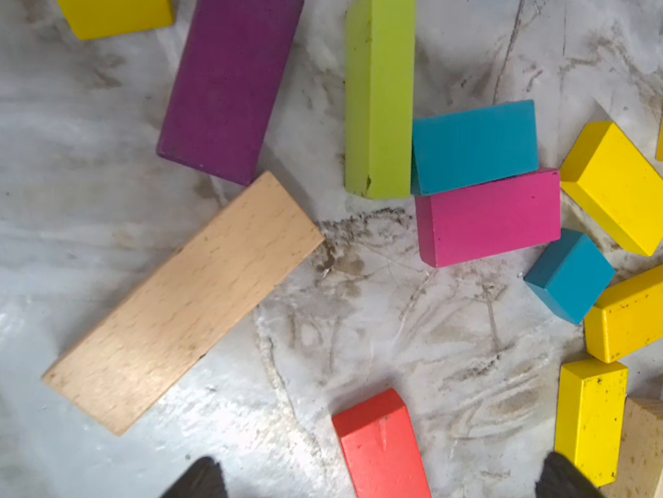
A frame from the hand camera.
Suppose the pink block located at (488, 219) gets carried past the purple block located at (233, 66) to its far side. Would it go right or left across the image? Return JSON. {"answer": "left"}
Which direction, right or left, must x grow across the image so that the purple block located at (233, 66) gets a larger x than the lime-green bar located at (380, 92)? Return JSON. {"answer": "left"}
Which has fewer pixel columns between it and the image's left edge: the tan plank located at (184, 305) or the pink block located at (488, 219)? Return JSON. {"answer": "the tan plank"}
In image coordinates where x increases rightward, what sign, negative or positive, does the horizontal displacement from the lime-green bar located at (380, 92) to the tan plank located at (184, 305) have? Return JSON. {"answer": "negative"}
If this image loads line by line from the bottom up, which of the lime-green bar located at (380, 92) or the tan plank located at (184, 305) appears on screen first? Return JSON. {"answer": "the tan plank"}
